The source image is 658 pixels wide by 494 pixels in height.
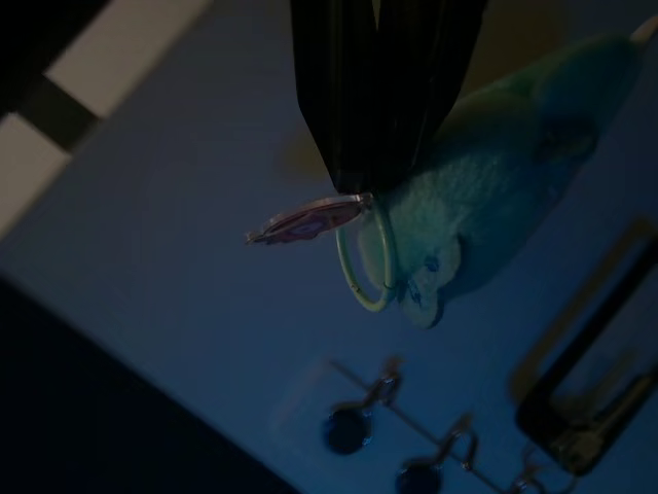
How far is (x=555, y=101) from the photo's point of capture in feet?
0.37

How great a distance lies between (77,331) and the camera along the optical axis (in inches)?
7.78

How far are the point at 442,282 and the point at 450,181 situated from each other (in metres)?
0.03

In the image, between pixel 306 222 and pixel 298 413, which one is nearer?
pixel 306 222

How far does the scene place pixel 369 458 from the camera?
0.21 meters

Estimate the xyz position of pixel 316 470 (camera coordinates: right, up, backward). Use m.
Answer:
(-0.005, -0.110, -0.210)

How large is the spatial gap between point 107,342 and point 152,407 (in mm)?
38

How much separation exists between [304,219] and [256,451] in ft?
0.48

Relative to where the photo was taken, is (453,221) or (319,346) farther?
(319,346)

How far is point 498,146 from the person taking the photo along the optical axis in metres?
0.09

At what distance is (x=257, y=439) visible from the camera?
206 millimetres

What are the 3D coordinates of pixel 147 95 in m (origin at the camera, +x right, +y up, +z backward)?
(-0.086, 0.077, -0.198)

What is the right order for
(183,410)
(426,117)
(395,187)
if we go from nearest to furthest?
(426,117), (395,187), (183,410)

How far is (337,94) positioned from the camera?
73 mm

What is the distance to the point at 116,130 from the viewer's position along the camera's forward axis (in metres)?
0.20

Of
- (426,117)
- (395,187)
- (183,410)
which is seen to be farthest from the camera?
(183,410)

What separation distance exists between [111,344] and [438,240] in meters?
0.17

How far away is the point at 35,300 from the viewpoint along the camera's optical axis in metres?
0.20

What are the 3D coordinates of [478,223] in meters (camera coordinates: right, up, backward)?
(0.033, 0.007, -0.091)

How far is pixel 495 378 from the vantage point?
0.21m

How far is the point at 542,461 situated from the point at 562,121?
0.19m

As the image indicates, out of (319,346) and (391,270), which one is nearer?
(391,270)

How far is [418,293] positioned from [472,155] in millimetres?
38
